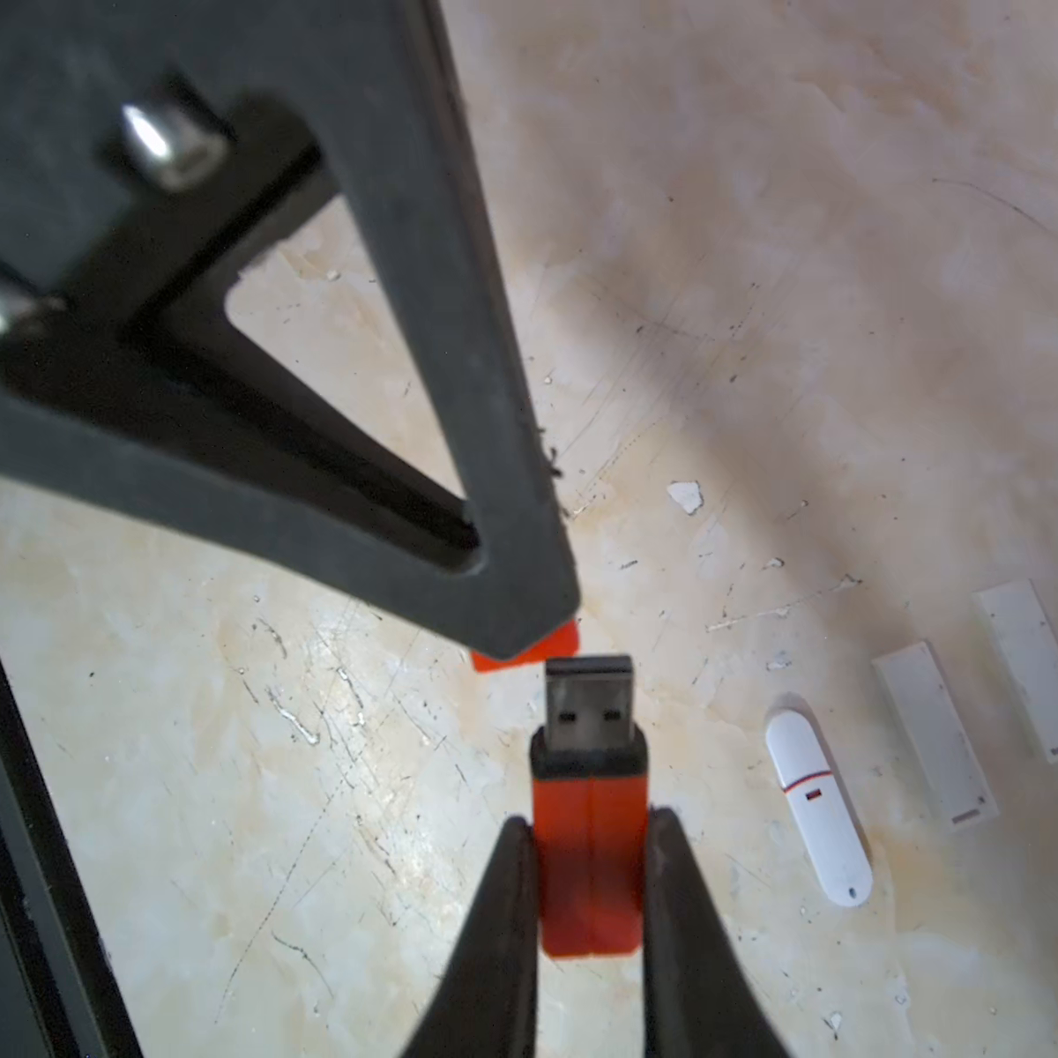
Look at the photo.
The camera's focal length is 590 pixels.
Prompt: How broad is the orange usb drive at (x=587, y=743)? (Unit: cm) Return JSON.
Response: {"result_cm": 1.6}

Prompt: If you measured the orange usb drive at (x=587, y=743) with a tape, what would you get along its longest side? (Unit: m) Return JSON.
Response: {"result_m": 0.041}

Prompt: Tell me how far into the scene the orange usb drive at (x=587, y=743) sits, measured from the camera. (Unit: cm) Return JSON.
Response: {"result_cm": 8.3}

